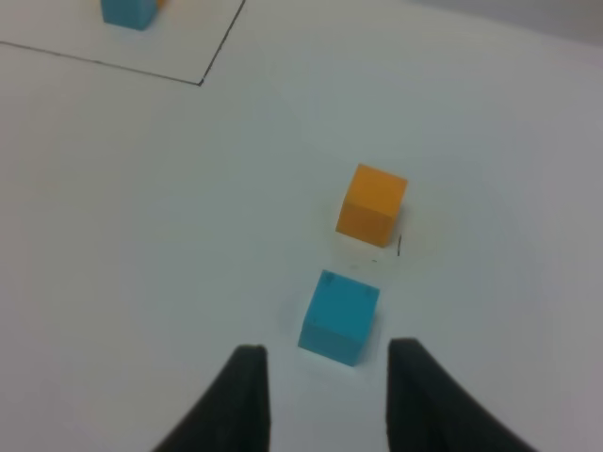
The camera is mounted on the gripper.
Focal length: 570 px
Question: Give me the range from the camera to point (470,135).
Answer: 54 cm

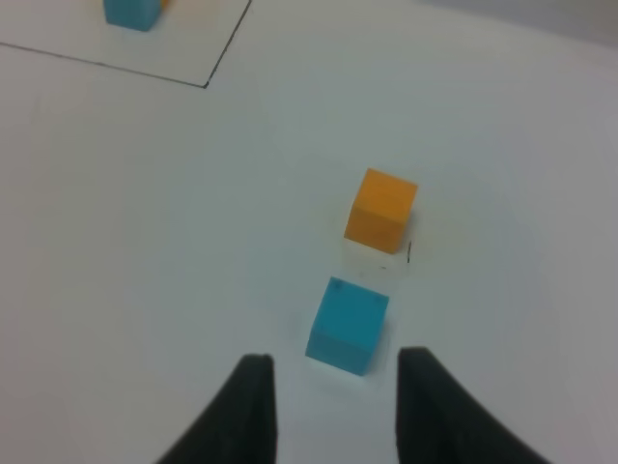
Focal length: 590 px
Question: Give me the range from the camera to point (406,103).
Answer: 56 cm

